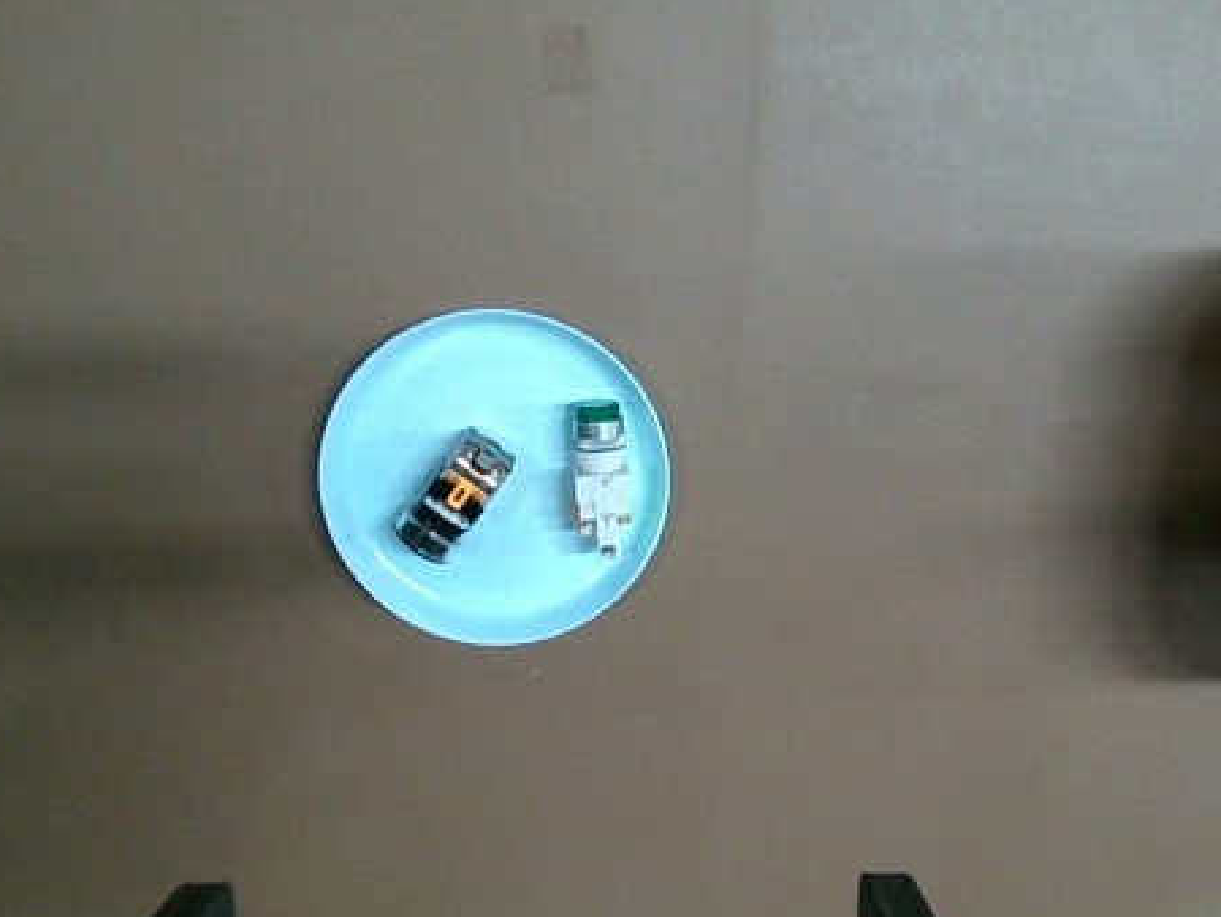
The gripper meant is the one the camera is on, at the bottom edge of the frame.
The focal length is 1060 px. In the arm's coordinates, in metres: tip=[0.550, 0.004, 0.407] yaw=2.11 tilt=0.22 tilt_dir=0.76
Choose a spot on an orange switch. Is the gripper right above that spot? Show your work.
Orange switch: pixel (454, 497)
Where the gripper would land: (561, 388)
Error right in the image ≈ -0.056 m
Error up in the image ≈ -0.049 m
Image right, in the arm's axes = (cos(yaw), sin(yaw)) = (cos(2.11), sin(2.11)) = (-0.513, 0.858)
Image up, in the arm's axes = (-sin(yaw), cos(yaw)) = (-0.858, -0.513)
Move = error right × image right + error up × image up = -0.056 × (-0.513, 0.858) + (-0.049) × (-0.858, -0.513) = (0.071, -0.023) m
Target = tip + move = (0.550, 0.004) + (0.071, -0.023) = (0.621, -0.019) m
Length of the move = √(0.071² + (-0.023)²) = 0.075 m
Lined up (within 0.02 m)? 0.075 ≥ 0.02, so no
